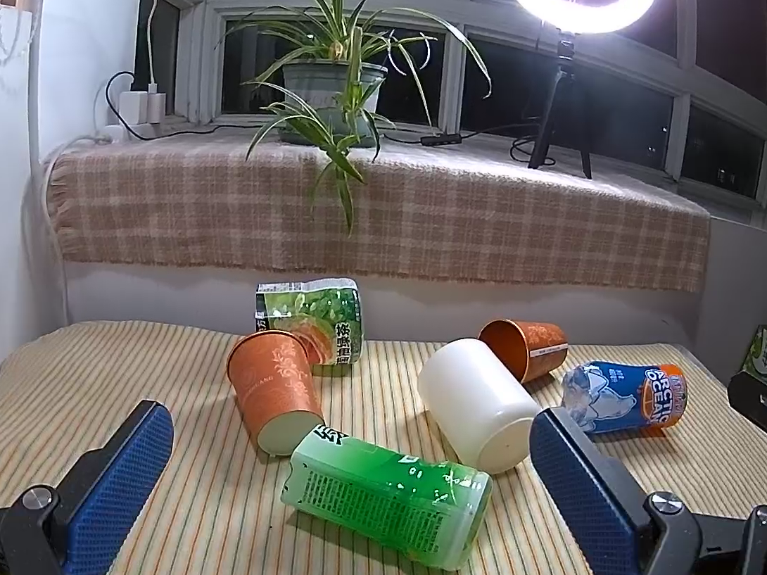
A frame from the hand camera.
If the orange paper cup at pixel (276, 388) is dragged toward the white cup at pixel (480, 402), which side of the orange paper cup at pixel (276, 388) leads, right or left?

Right.

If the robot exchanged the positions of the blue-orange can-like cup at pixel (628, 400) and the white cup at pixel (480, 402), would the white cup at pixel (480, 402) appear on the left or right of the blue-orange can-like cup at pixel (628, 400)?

Right.

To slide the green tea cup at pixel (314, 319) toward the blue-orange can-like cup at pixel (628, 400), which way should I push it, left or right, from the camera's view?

Right.

